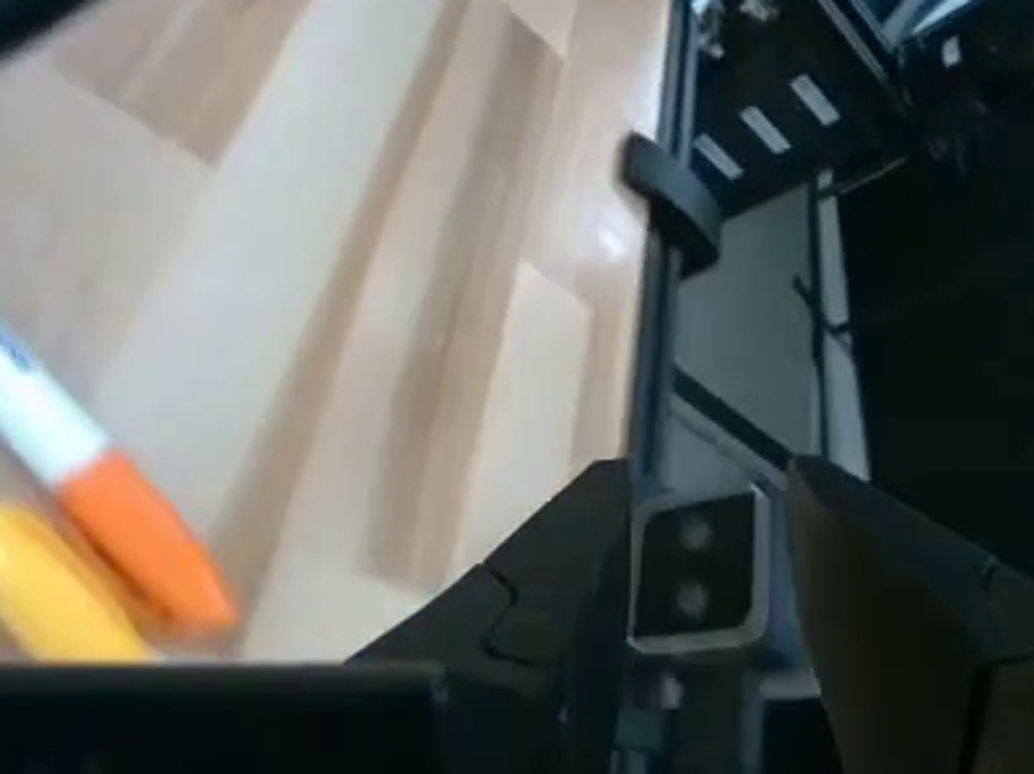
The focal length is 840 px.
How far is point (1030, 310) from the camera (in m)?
2.059
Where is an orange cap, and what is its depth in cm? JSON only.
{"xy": [128, 523], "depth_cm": 14.7}
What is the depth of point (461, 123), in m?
0.265
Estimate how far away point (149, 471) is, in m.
0.162
